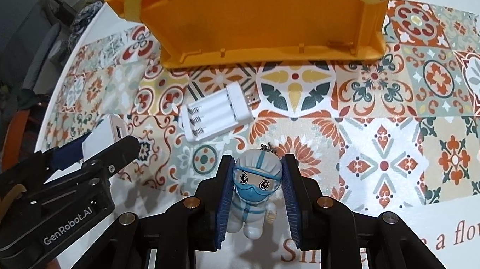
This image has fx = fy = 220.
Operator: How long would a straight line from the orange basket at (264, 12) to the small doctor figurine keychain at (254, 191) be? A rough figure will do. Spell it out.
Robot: Sixteen centimetres
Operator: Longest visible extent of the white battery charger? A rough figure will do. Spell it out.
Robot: Nine centimetres
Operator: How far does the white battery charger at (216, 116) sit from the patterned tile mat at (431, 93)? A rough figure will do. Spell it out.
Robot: Twenty-five centimetres
